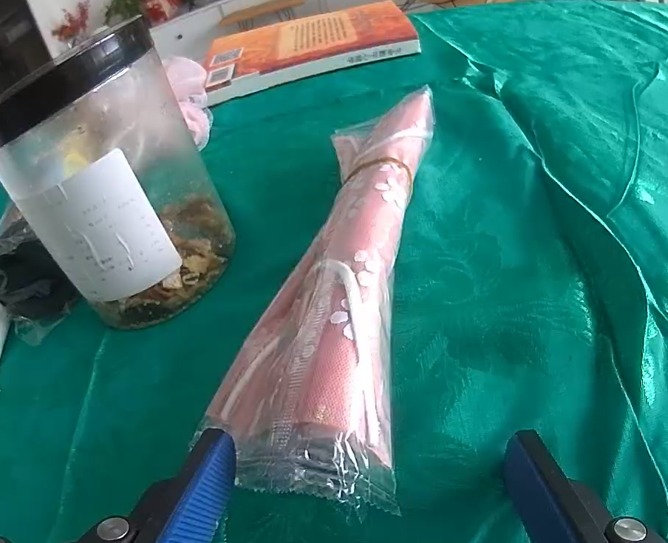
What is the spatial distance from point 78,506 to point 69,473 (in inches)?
0.63

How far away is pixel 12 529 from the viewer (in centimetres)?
12.9

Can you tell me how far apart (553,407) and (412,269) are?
7.6 centimetres

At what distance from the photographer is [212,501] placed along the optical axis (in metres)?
0.094

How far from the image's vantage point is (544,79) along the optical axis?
0.277 metres

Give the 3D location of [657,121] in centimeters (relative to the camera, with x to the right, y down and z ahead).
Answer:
(19.0, -9.6, 21.3)

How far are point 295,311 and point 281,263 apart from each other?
0.058 m

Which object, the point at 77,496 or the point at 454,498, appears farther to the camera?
the point at 77,496

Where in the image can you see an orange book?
[311, 40]

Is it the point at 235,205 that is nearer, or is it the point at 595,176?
the point at 595,176

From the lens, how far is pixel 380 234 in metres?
0.147

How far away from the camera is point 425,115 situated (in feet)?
0.662

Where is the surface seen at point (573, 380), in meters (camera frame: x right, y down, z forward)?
(0.072, 0.032, 0.121)

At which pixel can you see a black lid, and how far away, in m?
[61, 83], 0.122 m

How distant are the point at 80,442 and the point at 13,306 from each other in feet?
0.345

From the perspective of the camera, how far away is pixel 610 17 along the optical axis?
384 millimetres

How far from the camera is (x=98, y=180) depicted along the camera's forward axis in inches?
5.73

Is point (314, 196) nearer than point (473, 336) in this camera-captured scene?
No

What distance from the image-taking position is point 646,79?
25.6cm
